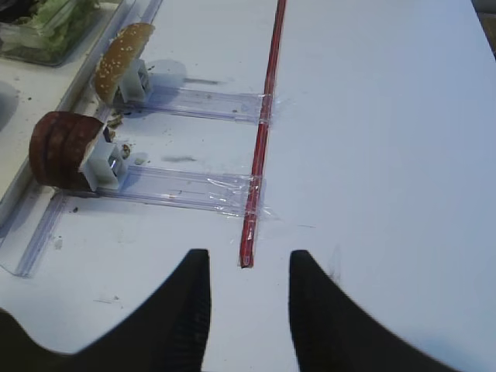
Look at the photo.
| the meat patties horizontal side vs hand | Left. |
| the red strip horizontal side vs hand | Right. |
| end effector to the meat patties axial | 7.1 in. |
